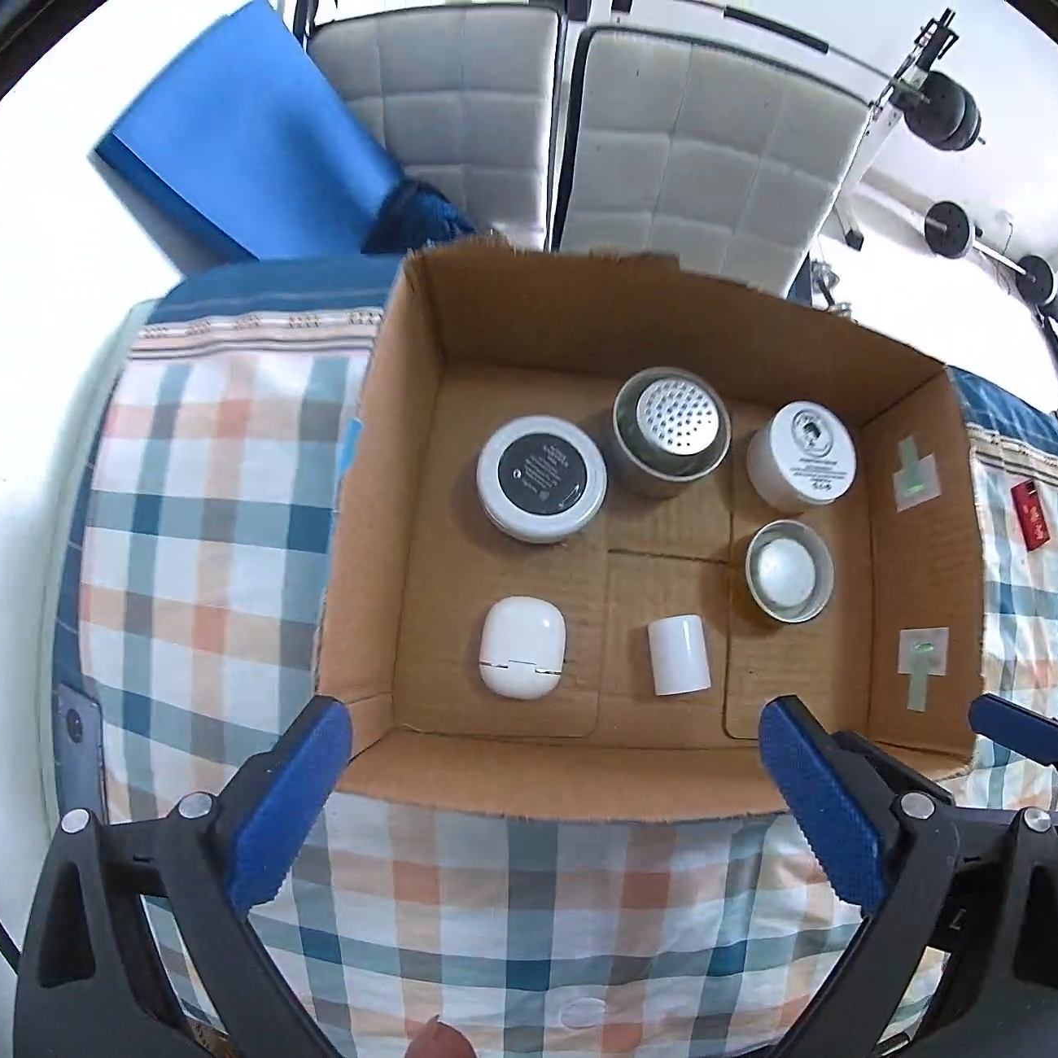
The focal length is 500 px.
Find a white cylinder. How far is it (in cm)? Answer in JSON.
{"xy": [677, 657], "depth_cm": 26.6}
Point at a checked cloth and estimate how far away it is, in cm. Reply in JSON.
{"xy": [207, 504], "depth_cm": 28.4}
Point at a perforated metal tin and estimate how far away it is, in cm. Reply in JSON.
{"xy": [670, 430], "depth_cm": 25.9}
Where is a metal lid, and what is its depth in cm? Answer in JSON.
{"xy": [787, 570], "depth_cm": 28.1}
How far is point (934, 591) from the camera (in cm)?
24.6
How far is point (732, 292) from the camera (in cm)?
22.5
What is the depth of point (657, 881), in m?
0.264
